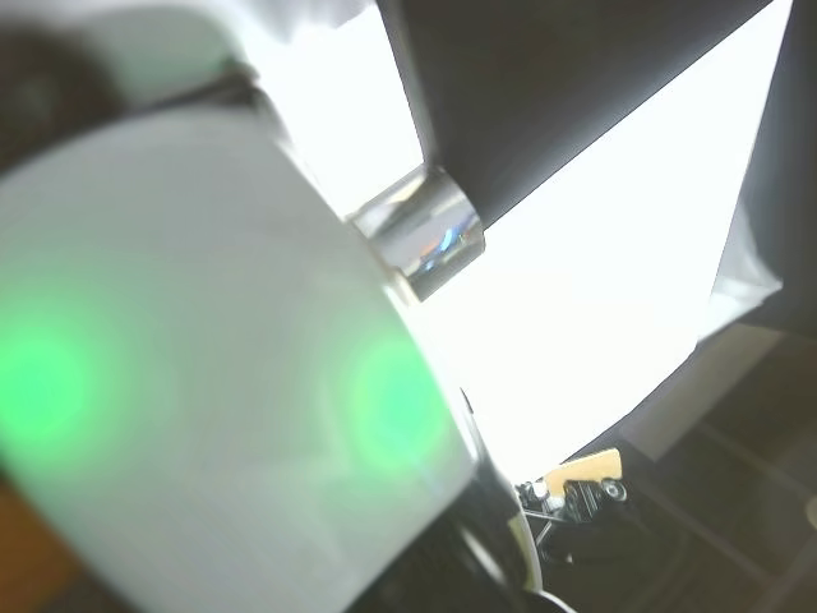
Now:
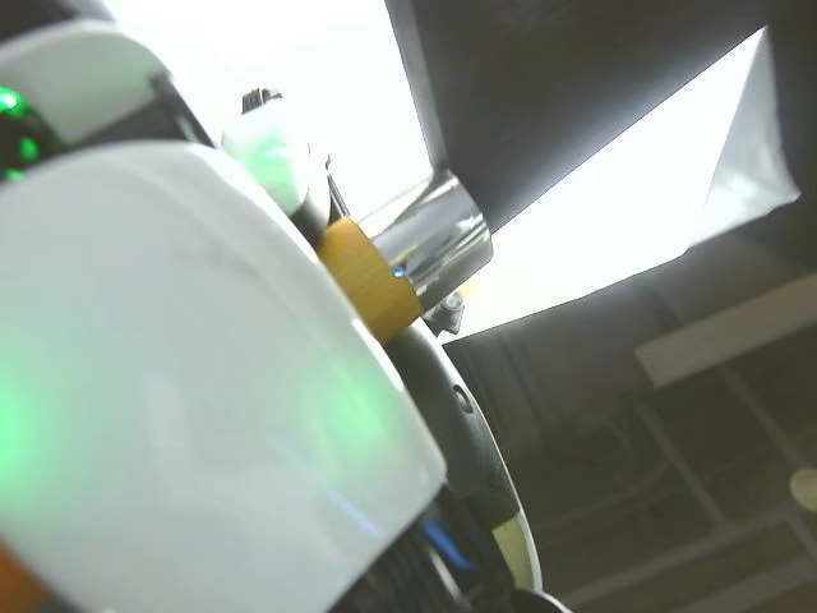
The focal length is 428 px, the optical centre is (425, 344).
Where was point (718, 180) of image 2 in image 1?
[717, 287]
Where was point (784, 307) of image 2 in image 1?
[727, 357]
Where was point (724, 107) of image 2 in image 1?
[719, 233]
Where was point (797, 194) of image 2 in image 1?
[780, 283]
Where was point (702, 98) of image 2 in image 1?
[705, 231]
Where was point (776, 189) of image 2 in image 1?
[763, 283]
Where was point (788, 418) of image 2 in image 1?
[776, 456]
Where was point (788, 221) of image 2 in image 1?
[772, 304]
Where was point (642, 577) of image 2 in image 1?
out of view
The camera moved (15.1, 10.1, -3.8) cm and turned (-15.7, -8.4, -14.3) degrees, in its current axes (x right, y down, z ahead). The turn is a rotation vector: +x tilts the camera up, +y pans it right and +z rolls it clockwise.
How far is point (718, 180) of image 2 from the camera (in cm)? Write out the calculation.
Match in image 1: (717, 287)
Lens distortion: too large to triangulate
Depth ≈ 54.9 cm
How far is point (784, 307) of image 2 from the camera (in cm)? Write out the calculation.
Match in image 1: (727, 357)
Lens distortion: too large to triangulate
Depth ≈ 168.5 cm
